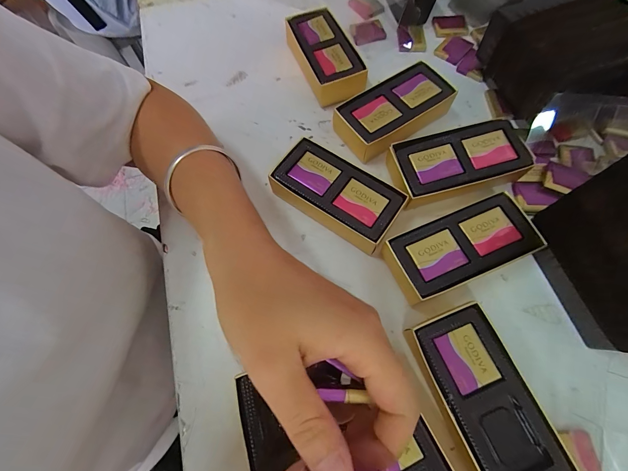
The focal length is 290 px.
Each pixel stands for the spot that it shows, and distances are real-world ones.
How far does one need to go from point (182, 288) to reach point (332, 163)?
0.177m

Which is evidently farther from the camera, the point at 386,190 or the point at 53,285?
the point at 386,190

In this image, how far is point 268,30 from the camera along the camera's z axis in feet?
1.258

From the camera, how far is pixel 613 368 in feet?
0.732

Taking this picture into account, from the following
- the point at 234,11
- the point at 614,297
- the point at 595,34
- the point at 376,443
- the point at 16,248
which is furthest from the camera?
the point at 234,11

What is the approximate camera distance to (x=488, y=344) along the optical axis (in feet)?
0.679

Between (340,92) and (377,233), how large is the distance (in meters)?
0.179

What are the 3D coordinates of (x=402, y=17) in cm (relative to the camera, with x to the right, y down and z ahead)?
(11.1, -27.4, 36.4)

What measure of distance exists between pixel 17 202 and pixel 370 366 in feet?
0.685

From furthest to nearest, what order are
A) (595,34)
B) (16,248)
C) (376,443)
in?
(595,34), (16,248), (376,443)

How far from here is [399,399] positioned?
0.377 ft

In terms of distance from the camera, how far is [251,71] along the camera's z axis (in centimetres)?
35.4

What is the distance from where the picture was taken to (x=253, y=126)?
1.067ft

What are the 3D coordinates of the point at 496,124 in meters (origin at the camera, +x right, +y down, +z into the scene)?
(0.169, -0.103, 0.268)

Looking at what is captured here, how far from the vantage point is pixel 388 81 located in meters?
0.299

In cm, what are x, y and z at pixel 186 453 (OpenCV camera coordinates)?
(-9.5, 16.1, 21.5)

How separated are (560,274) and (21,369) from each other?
0.378 metres

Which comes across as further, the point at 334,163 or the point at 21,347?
the point at 334,163

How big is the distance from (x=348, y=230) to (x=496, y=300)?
138 millimetres

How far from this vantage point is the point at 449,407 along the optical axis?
192 mm

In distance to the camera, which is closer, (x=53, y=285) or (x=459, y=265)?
(x=53, y=285)

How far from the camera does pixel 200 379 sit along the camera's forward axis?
0.232 meters
